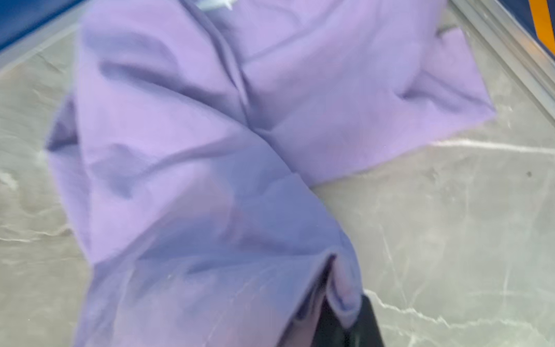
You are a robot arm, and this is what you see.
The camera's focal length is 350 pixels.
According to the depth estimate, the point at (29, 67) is 36.0 cm from the camera.
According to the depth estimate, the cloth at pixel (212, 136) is 24.1 cm from the camera.
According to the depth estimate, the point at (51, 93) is 34.8 cm from the camera.
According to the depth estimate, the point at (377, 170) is 25.7 cm from the camera.
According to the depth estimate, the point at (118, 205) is 24.4 cm from the camera.
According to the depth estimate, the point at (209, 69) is 25.1 cm from the camera.
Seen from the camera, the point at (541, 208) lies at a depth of 21.9 cm.
